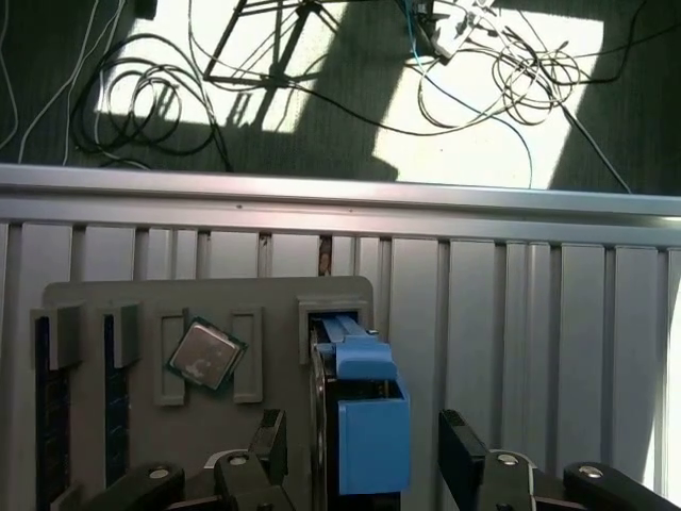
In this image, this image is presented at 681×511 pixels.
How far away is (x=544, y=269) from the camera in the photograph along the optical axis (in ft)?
0.95

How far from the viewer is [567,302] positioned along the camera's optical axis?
0.29 metres

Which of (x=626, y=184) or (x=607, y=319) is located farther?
(x=626, y=184)

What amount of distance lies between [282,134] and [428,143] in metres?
0.40

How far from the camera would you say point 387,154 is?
1150 millimetres

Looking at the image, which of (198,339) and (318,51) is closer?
(198,339)

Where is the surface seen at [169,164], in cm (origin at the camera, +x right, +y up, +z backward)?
(-45.2, 25.5, -110.8)

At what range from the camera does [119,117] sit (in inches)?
43.43

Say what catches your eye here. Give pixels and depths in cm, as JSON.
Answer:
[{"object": "holder", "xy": [126, 336], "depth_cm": 24.5}]

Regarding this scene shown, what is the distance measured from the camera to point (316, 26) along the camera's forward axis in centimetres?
113.8

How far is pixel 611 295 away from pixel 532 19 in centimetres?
118.6

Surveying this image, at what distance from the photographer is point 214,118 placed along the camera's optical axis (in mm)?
1118

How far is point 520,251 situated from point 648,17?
137.5cm

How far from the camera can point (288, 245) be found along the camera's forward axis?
279 mm

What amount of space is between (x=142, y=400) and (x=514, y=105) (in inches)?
48.15

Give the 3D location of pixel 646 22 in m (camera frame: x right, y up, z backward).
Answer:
(0.881, 0.686, -1.200)

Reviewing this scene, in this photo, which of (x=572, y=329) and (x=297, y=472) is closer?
(x=297, y=472)

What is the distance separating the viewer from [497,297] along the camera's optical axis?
289 millimetres
